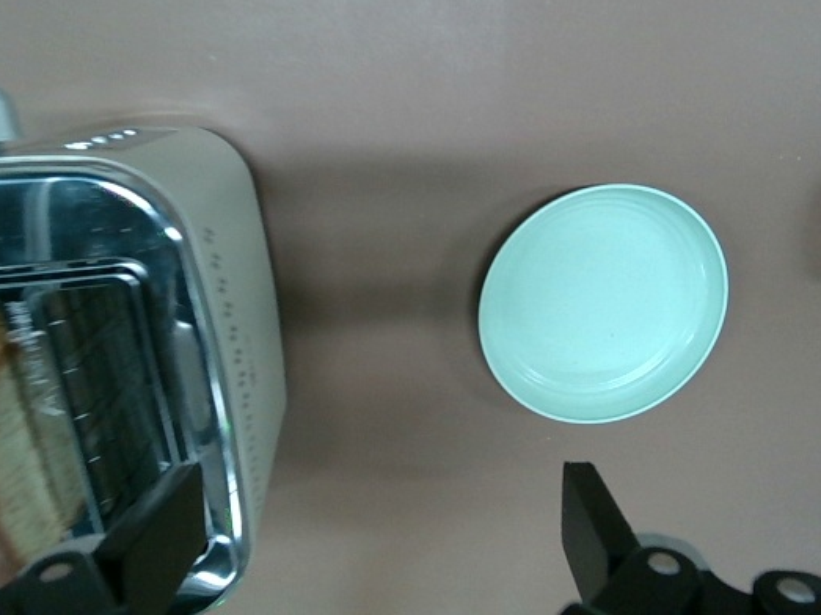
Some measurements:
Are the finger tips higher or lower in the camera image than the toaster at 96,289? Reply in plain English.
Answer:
The finger tips are lower in the camera image.
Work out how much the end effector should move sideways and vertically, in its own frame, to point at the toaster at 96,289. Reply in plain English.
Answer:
Move the gripper 143 millimetres to the left and 31 millimetres up.
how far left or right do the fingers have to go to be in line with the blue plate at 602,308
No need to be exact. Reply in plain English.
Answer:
From here, 152 millimetres to the right.
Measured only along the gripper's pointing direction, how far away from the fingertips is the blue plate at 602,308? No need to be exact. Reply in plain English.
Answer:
Estimated 322 millimetres.
